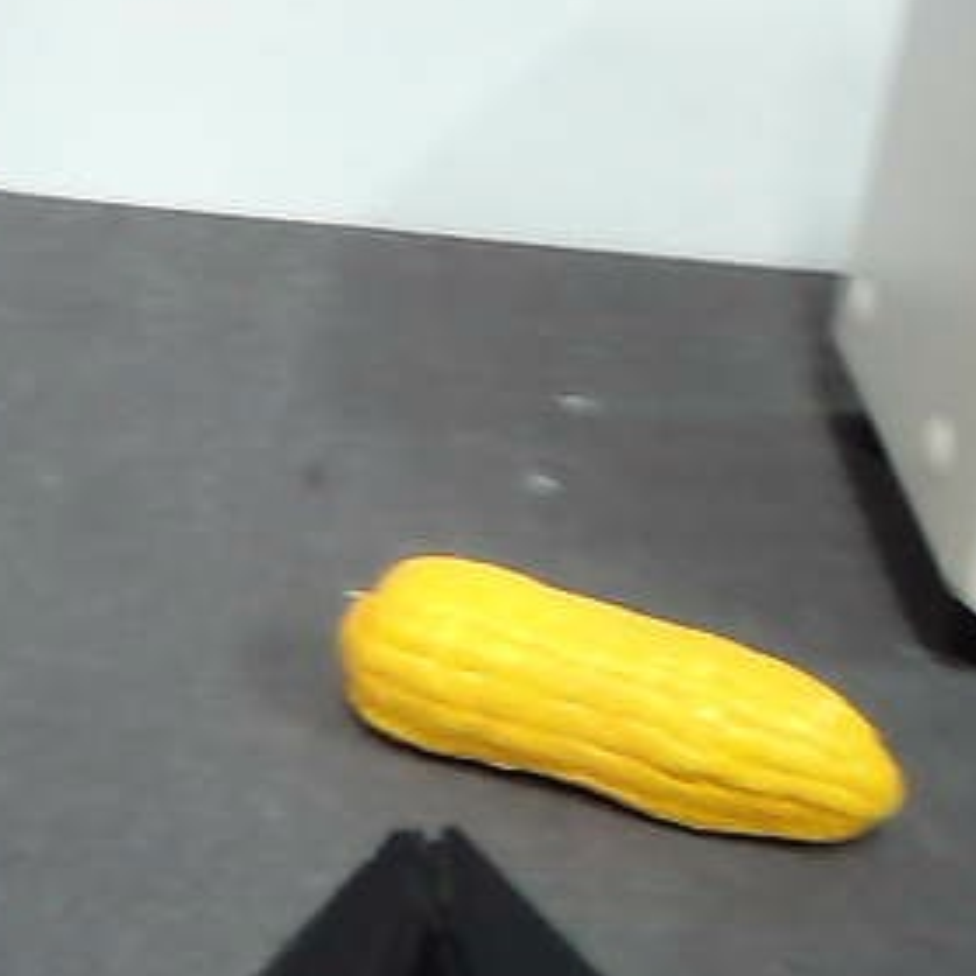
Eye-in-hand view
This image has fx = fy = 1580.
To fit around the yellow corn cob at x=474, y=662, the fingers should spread 0.042 m.
